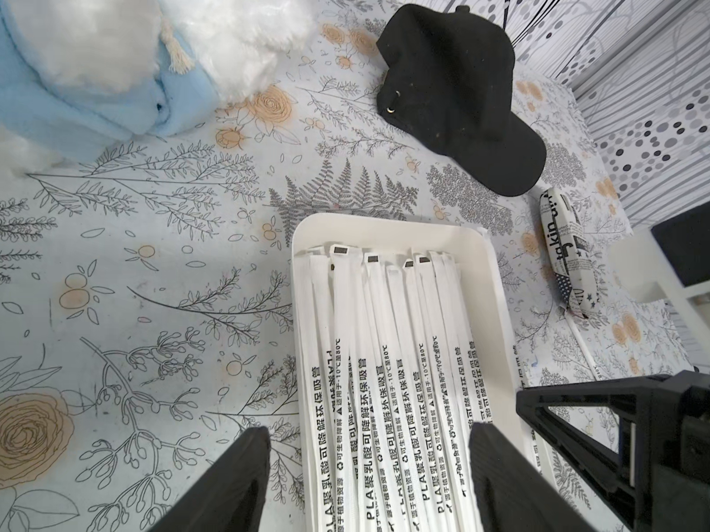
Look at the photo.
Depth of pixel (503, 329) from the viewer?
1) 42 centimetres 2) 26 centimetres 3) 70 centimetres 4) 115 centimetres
2
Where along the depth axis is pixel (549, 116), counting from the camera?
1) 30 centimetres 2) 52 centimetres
2
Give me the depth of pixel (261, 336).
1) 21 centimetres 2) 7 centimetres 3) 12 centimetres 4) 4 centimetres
1
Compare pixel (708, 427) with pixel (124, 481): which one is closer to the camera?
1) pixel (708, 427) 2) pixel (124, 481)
1
